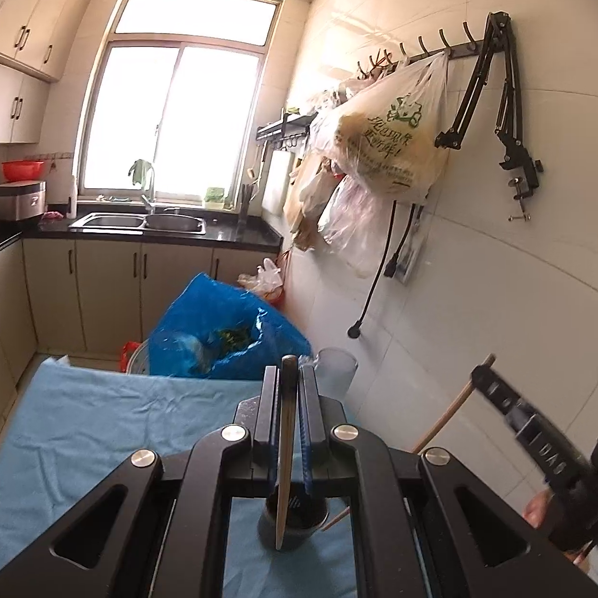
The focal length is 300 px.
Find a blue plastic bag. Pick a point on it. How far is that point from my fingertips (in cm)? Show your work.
Where the fingertips would meet: pixel (289, 375), depth ≈ 13.1 cm
Blue plastic bag: pixel (187, 344), depth ≈ 79.4 cm
Forward = object depth - fingertip depth = 79.4 - 13.1 = 66.3 cm
Right of the fingertips ≈ -29.1 cm
Down from the fingertips ≈ 9.5 cm
Distance = √(forward² + right² + down²) = √(66.3² + (-29.1)² + 9.5²) = 73.0 cm
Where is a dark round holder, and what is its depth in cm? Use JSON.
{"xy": [306, 513], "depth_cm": 31.4}
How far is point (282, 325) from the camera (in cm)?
87.7
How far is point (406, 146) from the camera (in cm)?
46.7
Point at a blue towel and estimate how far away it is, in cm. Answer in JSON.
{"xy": [77, 422], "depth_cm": 39.8}
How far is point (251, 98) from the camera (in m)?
1.641
